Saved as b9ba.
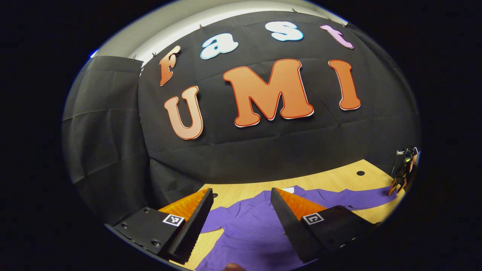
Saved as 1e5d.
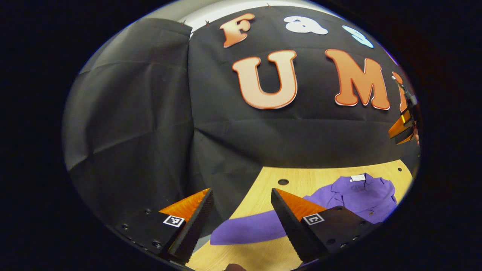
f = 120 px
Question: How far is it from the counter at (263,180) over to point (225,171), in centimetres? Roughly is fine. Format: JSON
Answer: {"value_cm": 33}

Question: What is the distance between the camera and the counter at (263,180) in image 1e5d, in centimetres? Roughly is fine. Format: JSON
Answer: {"value_cm": 60}

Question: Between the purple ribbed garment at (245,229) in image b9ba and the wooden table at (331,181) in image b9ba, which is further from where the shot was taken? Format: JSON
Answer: {"value": "wooden table"}

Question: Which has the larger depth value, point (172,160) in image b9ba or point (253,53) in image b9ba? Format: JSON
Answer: {"value": "point (172,160) in image b9ba"}

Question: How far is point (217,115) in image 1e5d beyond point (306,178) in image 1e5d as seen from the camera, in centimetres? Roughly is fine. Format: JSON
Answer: {"value_cm": 18}

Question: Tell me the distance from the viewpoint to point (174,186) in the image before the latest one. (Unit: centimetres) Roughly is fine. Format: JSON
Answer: {"value_cm": 87}

